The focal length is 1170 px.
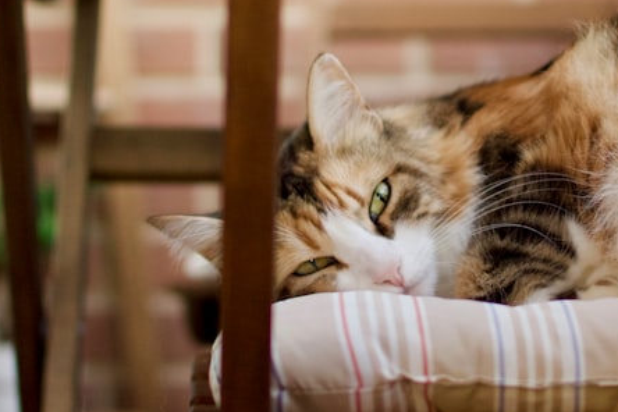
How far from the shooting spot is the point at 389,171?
1076 mm

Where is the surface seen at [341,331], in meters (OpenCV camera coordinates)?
(0.02, 0.07, 0.70)

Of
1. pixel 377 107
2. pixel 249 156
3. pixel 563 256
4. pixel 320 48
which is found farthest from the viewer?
pixel 320 48

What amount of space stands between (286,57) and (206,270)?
17.7 inches

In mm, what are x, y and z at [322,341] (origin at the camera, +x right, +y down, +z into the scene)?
(8, 80, 696)

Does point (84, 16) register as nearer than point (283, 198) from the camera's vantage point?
No

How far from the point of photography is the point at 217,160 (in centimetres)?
150

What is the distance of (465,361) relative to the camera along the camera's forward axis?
2.29 ft

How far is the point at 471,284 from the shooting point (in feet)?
3.25

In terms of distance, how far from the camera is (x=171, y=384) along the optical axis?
217 centimetres

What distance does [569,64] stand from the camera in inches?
43.1

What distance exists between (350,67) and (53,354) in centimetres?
96

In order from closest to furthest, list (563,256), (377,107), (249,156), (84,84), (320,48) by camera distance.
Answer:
(249,156) → (563,256) → (377,107) → (84,84) → (320,48)

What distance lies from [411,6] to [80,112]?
2.29 ft

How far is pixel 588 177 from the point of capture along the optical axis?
0.99m

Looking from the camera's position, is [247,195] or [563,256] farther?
[563,256]

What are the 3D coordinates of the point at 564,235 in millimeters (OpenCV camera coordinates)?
(214, 25, 969)

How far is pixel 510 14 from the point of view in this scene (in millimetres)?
1951

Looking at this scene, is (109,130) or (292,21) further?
(292,21)

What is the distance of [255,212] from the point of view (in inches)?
24.6

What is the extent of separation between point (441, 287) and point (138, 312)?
1102 millimetres

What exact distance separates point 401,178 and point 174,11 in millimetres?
1180
